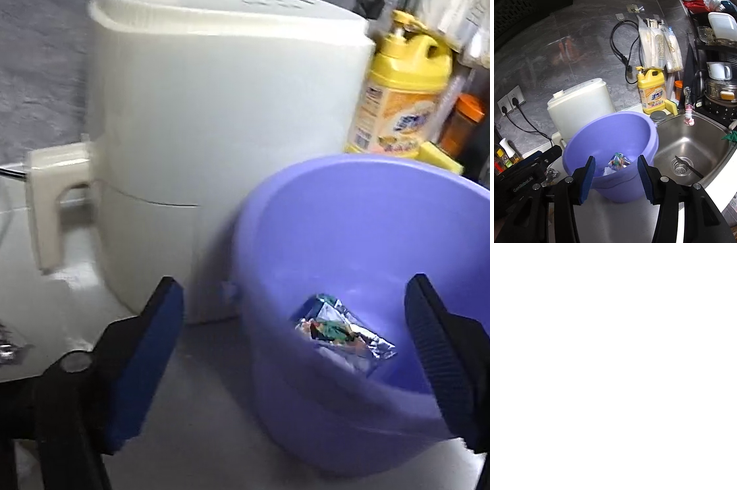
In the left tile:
**Estimate the distance between the camera and the shiny foil wrapper at column 344, row 334. In cm, please.**
29.9 cm

**Estimate the distance between the camera and point column 483, row 284. In cm, please.**
25.3 cm

**Estimate the distance between the camera and the white appliance at column 220, row 126. In cm, please.**
22.5 cm

**Estimate the distance between the camera and point column 213, row 27. In cm, please.**
18.8 cm

**Estimate the distance between the camera and point column 151, row 185. In cm, please.**
24.7 cm

**Estimate the distance between the camera and point column 145, row 296. In cm, please.**
31.8 cm

